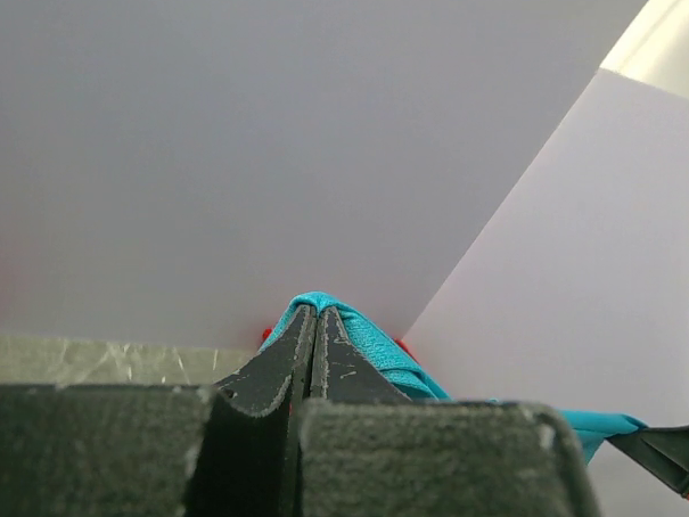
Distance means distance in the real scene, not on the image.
| line length the spot at [30, 56] to the spot at [82, 318] | 43 centimeters |
| farther target (the spot at [188, 41], the spot at [337, 387]) | the spot at [188, 41] |
| viewer distance to the spot at [107, 313] | 79 centimeters |
| depth of the spot at [30, 56] | 54 centimeters |
| distance from camera to the spot at [465, 290] | 110 centimeters |
